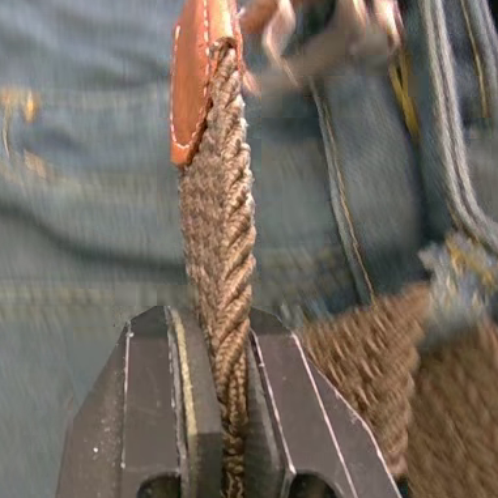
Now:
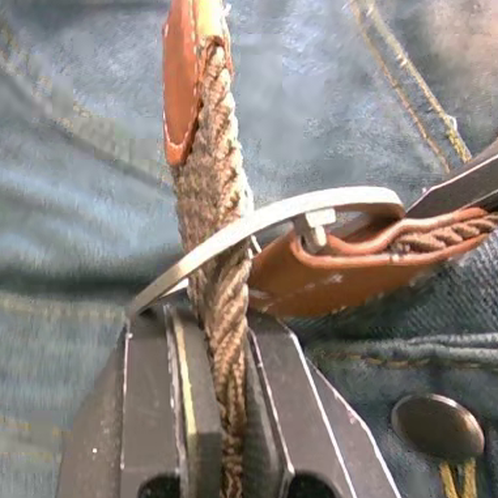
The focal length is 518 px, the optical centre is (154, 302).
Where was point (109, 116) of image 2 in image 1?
out of view
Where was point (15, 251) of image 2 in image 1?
[107, 57]
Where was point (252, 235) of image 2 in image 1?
moved
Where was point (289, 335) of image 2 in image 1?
on the gripper
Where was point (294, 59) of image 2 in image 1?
out of view
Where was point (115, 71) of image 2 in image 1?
out of view
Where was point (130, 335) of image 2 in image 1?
on the gripper
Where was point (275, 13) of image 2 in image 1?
out of view
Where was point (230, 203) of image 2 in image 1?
on the gripper
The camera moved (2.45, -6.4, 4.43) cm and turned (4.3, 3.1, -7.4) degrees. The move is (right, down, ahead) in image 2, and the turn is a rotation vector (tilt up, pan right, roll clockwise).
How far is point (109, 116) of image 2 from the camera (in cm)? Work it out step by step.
Same point in image 1: out of view, so can't triangulate
Depth ≈ 18.0 cm
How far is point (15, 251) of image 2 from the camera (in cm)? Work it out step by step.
Same point in image 1: (107, 57)
Lens distortion: small
With the camera's turn undone = (107, 57) rotated by (-4.3, -3.1, 7.4) degrees = (109, 96)
Parallax in y = 96 - 251 = -155 px
Pixels from centre = 96 - 302 = -206 px
Depth = (focal length · move down - pixels from centre · move ahead) / parallax = (518 · (-6.4) - (-206) · 4.43) / (-155) = (-3315.2 - (-912.58)) / (-155) = -2402.62 / (-155) = 15.5 cm
